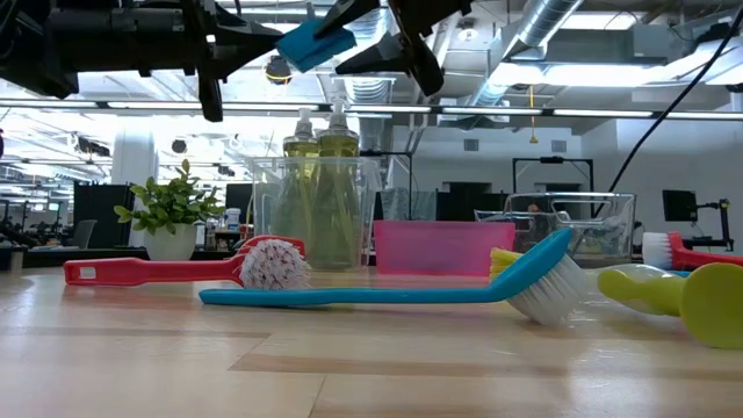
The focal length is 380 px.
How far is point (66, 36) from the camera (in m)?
0.340
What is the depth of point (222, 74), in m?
0.404
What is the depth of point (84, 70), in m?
0.367
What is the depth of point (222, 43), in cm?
37.9
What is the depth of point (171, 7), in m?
0.383
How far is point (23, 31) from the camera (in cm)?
34.3
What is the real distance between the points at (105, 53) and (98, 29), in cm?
2.1
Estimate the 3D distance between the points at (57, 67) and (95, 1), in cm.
8.1
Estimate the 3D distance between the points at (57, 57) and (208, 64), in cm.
12.7
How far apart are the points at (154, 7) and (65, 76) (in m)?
0.108
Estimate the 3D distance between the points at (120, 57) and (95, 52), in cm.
1.9
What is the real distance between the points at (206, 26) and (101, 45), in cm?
9.4
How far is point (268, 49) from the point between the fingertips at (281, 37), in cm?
2.0
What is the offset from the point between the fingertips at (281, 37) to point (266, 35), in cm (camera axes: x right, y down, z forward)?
-1.1, 0.6, -1.9
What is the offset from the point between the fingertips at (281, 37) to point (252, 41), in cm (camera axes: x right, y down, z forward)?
-2.5, 1.5, -2.4
